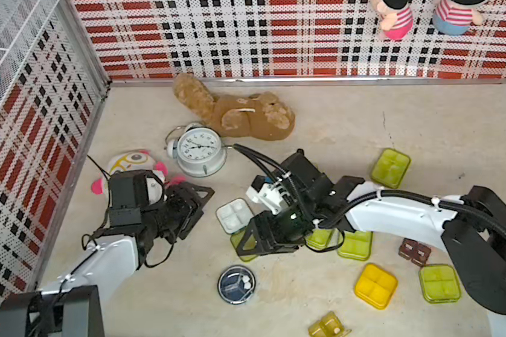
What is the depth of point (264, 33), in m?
1.181
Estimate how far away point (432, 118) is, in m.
1.163
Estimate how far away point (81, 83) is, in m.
1.183
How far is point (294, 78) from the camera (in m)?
1.305
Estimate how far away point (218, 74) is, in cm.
127.8
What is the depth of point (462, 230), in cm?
50.7
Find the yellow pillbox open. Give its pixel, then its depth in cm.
(375, 287), 86.5 cm
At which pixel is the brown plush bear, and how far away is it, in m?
(254, 115), 1.044 m
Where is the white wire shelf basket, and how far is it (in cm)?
(6, 31), 80.5 cm
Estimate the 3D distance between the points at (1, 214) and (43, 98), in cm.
27.6
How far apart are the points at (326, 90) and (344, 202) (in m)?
0.630
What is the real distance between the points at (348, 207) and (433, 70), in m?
0.755
